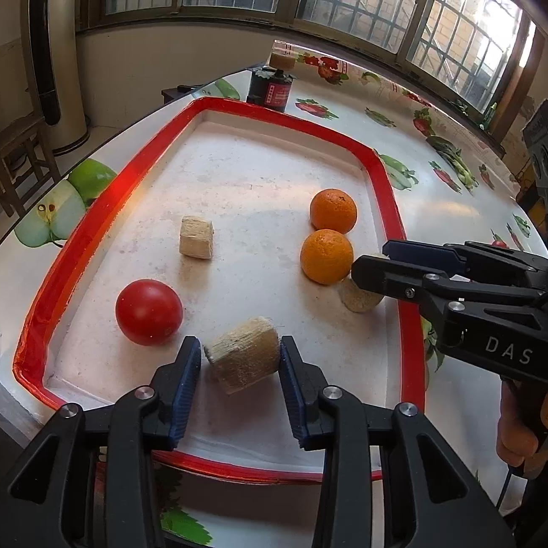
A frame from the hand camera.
narrower than 2 centimetres, the beige chunk located at (245, 354)? -> No.
Distance from camera: which is greater, the beige chunk located at (245, 354) or the red-rimmed white tray located at (242, 166)? -> The red-rimmed white tray.
